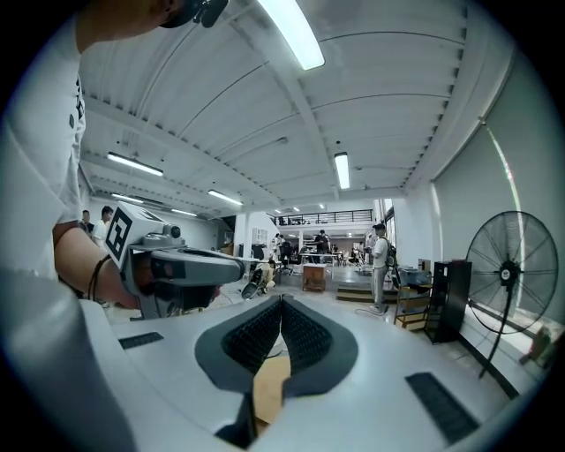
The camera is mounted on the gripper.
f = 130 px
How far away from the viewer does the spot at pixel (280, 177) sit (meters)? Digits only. 3.07
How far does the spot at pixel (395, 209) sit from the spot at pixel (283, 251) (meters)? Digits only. 4.26
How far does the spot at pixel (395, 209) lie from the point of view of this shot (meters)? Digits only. 3.74
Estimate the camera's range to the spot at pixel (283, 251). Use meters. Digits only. 4.88
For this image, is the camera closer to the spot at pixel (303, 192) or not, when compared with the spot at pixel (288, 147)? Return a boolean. false
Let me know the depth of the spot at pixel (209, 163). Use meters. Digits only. 2.23
